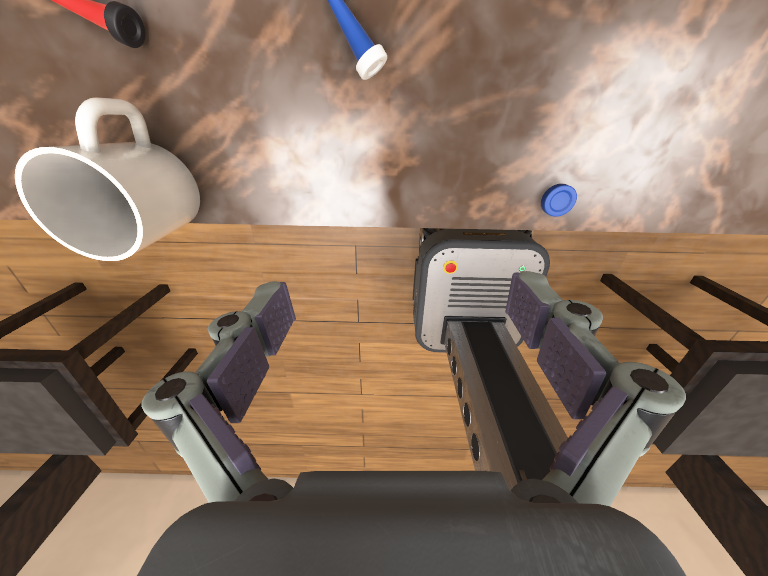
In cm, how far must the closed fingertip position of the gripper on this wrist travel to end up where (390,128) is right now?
20.5

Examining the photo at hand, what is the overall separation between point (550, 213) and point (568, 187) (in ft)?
0.093

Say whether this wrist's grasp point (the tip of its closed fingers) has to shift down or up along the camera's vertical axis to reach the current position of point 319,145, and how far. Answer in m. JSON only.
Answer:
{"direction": "up", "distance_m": 0.145}

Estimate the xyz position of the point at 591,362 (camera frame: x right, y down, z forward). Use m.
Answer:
(0.061, 0.022, 0.083)

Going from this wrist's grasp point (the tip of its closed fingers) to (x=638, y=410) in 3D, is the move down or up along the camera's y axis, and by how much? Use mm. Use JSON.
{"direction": "down", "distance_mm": 28}

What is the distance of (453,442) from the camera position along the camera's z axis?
1.843 m

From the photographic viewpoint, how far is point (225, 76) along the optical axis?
25.3 centimetres

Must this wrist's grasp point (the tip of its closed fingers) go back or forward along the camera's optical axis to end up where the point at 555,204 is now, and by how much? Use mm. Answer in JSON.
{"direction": "forward", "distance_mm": 157}

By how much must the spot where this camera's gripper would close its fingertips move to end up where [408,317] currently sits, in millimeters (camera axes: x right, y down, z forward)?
(108, 135, 1191)

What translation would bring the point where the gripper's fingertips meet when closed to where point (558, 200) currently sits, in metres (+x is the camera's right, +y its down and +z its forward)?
(0.175, -0.095, 0.155)

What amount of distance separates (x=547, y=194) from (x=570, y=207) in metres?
0.030

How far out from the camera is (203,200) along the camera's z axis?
1.017 feet

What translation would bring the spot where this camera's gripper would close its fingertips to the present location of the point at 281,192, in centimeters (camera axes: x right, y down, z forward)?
(-11.7, -10.6, 16.4)

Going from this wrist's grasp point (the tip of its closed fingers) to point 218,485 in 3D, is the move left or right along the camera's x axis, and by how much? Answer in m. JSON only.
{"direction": "left", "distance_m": 0.045}

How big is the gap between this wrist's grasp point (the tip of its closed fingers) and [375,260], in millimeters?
1049

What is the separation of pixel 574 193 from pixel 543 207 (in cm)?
3.0

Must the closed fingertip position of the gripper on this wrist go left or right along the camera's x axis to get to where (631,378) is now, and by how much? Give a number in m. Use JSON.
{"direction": "right", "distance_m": 0.060}

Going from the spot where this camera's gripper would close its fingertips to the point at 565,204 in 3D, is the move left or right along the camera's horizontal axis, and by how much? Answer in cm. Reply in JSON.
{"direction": "right", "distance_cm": 18.3}

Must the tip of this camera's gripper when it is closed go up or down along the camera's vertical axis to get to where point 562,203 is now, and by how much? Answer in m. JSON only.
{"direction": "up", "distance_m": 0.092}

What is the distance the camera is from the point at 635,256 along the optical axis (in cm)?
115.2
